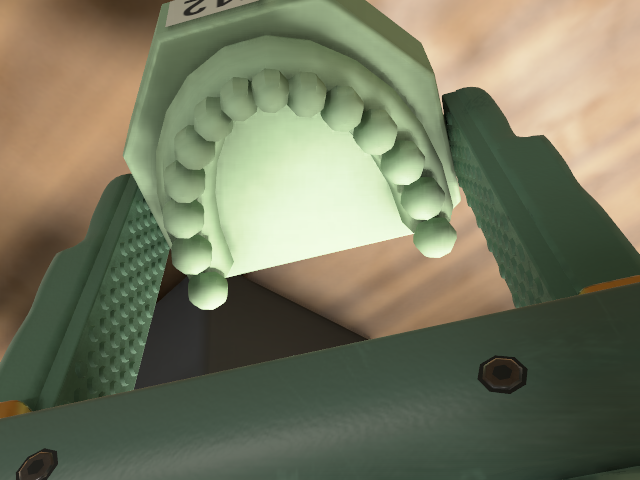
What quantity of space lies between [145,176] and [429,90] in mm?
66

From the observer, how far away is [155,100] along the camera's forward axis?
0.397 feet

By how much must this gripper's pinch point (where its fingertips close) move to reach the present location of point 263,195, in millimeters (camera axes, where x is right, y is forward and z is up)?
(-8, -9, -8)

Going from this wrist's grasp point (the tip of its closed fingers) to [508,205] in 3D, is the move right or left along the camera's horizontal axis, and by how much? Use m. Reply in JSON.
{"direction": "right", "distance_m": 0.037}

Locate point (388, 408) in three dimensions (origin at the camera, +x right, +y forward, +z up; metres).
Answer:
(0.007, 0.059, -0.017)

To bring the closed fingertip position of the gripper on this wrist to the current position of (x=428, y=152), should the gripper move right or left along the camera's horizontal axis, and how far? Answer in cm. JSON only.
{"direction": "right", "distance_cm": 2.9}

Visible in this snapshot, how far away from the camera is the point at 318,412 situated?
0.06m

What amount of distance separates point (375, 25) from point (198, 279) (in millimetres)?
71

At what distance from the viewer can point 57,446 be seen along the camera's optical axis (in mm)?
66

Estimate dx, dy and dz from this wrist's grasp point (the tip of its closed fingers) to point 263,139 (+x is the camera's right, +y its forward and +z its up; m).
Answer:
(-0.007, -0.021, 0.003)

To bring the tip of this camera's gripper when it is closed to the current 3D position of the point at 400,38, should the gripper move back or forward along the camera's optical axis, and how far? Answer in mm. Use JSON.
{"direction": "back", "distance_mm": 27}

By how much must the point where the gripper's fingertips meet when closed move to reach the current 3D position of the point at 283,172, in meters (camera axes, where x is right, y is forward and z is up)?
(-0.003, -0.014, -0.003)

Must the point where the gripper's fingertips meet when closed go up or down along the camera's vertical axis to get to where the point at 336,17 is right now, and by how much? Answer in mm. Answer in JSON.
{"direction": "up", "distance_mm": 23}

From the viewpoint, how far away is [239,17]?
11.1 cm

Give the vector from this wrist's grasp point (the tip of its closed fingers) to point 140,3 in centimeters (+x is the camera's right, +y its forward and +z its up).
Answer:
(-4.8, 2.6, 5.2)

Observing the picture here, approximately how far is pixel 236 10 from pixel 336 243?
2.60 inches

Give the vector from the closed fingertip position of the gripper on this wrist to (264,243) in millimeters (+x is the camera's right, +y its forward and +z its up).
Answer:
(-9, 3, -20)

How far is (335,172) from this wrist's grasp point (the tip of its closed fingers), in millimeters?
16

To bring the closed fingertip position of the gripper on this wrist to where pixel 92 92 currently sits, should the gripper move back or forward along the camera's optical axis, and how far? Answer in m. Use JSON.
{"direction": "forward", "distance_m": 0.046}

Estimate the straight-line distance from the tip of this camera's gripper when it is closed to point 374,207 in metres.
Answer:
0.02
